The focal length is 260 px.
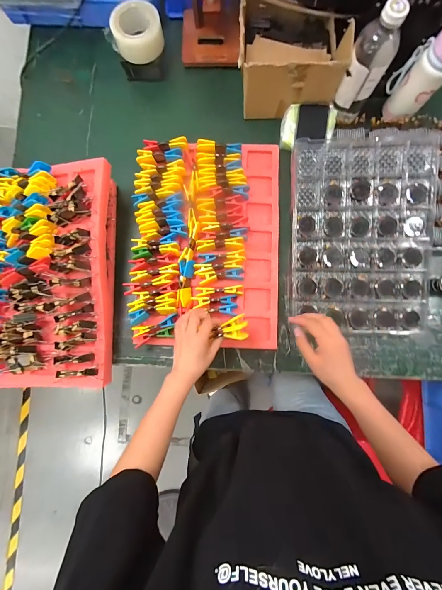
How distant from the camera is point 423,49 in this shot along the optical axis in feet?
1.81

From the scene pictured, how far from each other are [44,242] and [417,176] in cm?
82.8

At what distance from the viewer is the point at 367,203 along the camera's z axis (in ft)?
1.97

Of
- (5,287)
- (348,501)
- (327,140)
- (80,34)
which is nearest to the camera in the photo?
(348,501)

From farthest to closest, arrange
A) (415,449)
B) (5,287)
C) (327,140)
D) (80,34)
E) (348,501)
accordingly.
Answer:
(80,34) → (327,140) → (5,287) → (415,449) → (348,501)

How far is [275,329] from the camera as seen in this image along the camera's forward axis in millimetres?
613

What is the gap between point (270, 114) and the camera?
2.262 feet

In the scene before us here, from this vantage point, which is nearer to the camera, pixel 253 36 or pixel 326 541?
pixel 326 541

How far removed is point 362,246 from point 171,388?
20.19 inches

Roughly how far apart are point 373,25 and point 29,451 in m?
2.06

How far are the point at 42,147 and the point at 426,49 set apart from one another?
3.004 ft

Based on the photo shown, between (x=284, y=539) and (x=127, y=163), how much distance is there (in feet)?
2.94

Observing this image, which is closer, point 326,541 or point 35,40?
point 326,541

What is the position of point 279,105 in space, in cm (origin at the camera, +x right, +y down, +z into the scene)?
(14.8, -47.7, 66.5)

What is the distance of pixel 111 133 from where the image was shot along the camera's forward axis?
0.74 m

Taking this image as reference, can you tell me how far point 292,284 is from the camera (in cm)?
62.4

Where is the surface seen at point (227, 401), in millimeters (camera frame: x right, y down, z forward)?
(21, 350, 866)

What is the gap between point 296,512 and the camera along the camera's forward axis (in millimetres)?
260

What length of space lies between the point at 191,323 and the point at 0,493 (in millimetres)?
1641

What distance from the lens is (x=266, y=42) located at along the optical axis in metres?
0.65

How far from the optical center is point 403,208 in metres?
0.59

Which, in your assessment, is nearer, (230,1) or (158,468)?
(158,468)

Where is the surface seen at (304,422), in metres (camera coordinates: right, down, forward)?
(0.138, 0.210, 0.436)
